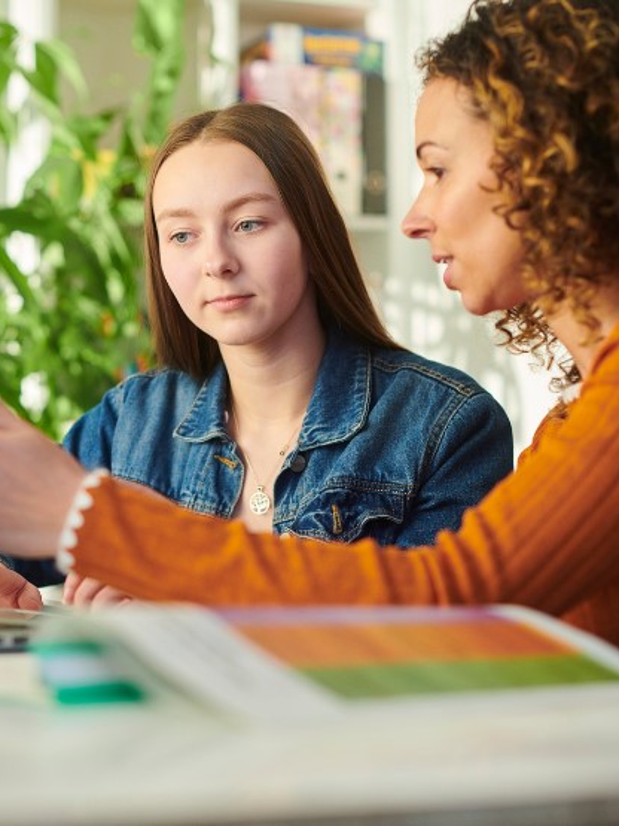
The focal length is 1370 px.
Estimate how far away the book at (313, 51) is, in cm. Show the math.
Opposite edges: (241, 53), (383, 67)
Real size ~ 36.6 cm
Size in the image = sqrt((383 - 241)**2 + (67 - 53)**2) = 143 px
Distance = focal length * real size / size in the image = 1370 * 36.6 / 143 = 350.6 cm
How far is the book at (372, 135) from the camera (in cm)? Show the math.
Opposite edges: (373, 73), (375, 215)
Real size ~ 36.8 cm
Size in the image = sqrt((375 - 373)**2 + (215 - 73)**2) = 142 px
Distance = focal length * real size / size in the image = 1370 * 36.8 / 142 = 355.0 cm
